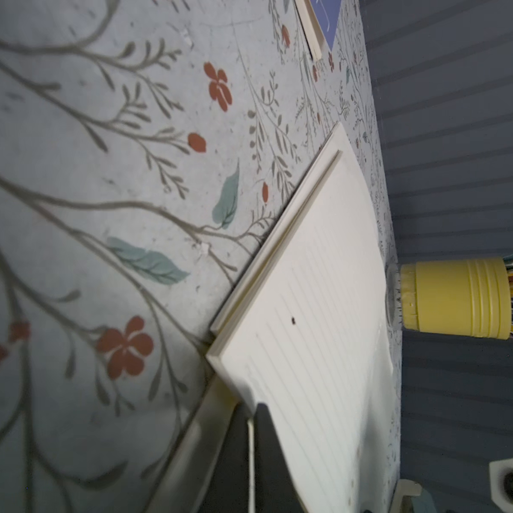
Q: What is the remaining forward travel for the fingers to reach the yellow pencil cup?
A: About 29.0 cm
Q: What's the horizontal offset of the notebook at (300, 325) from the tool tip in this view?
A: Right: 2.4 cm
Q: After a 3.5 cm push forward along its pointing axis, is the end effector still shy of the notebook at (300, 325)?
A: Yes
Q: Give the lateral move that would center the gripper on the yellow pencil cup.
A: Right: 29.8 cm
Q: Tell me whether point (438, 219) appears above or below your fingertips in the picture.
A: Above
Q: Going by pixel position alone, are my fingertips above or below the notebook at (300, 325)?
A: Below
